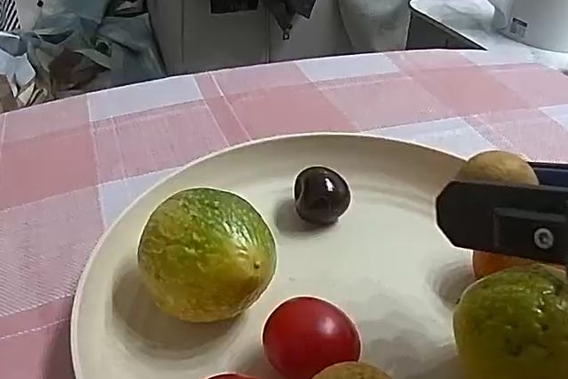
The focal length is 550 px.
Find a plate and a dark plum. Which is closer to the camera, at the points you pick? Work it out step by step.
Plate: pixel (371, 171), depth ~ 26.5 cm
Dark plum: pixel (322, 196), depth ~ 23.7 cm
Comparison: 23.7 < 26.5
Answer: dark plum
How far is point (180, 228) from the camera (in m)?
0.177
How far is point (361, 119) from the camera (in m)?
0.332
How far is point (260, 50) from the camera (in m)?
1.056
